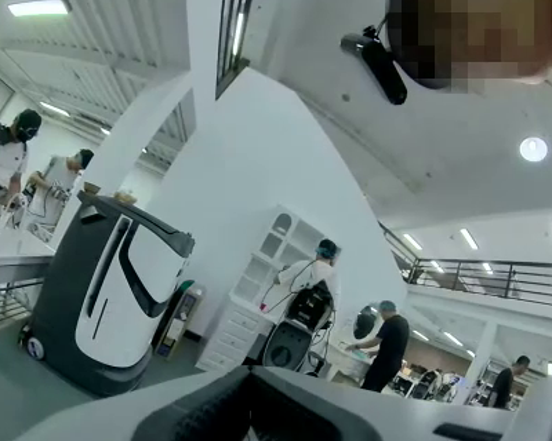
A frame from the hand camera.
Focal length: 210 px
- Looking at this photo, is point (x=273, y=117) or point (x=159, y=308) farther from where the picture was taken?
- Point (x=273, y=117).
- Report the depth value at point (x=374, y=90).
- 14.3 feet.
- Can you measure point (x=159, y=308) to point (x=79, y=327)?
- 1.4 feet.
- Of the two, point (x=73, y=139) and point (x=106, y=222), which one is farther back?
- Point (x=73, y=139).
